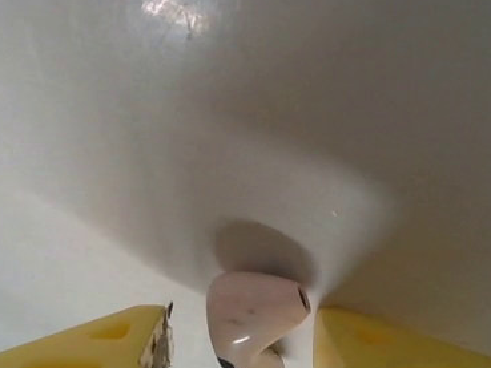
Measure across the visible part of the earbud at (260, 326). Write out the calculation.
True size ≈ 1.3 cm
Endpoints: (208, 323), (292, 329)
Apparent size = sqrt((292 - 208)^2 + (329 - 323)^2) = 84 px
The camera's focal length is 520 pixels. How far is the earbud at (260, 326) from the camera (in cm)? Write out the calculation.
Distance from the camera = focal length * true size / apparent size = 520 * 1.3 / 84 = 8.0 cm
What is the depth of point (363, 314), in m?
0.085
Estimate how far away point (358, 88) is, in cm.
6.1
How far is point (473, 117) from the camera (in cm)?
5.9
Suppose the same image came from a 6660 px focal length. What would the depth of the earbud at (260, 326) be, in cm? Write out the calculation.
Distance from the camera = focal length * true size / apparent size = 6660 * 1.3 / 84 = 103.1 cm
